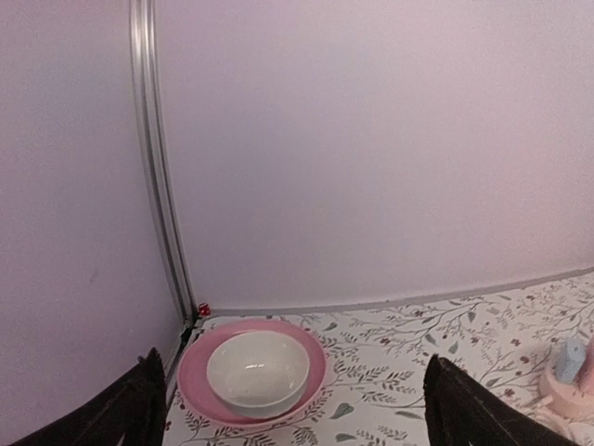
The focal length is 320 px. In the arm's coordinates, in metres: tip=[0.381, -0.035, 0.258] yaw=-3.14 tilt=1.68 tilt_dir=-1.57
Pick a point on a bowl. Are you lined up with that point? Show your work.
Bowl: at (258, 369)
Where the gripper would land if it went straight down: below the image
Error right in the image ≈ -0.057 m
Error up in the image ≈ 0.209 m
Image right, in the arm's axes = (cos(yaw), sin(yaw)) = (cos(-3.14), sin(-3.14)) = (-1.000, -0.002)
Image up, in the arm's axes = (-sin(yaw), cos(yaw)) = (0.002, -1.000)
Move = error right * image right + error up * image up = -0.057 * (-1.000, -0.002) + 0.209 * (0.002, -1.000) = (0.057, -0.209) m
New position = tip + move = (0.381, -0.035) + (0.057, -0.209) = (0.438, -0.244) m
Distance to move = sqrt(0.057^2 + (-0.209)^2) = 0.217 m
Lined up (within 0.02 m)? 0.217 >= 0.02, so no
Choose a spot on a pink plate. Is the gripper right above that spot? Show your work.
Pink plate: at (200, 400)
Where the gripper would land if it went straight down: below the image
Error right in the image ≈ -0.127 m
Error up in the image ≈ 0.169 m
Image right, in the arm's axes = (cos(yaw), sin(yaw)) = (cos(-3.14), sin(-3.14)) = (-1.000, -0.002)
Image up, in the arm's axes = (-sin(yaw), cos(yaw)) = (0.002, -1.000)
Move = error right * image right + error up * image up = -0.127 * (-1.000, -0.002) + 0.169 * (0.002, -1.000) = (0.127, -0.169) m
New position = tip + move = (0.381, -0.035) + (0.127, -0.169) = (0.508, -0.204) m
Distance to move = sqrt(0.127^2 + (-0.169)^2) = 0.211 m
Lined up (within 0.02 m)? 0.211 >= 0.02, so no
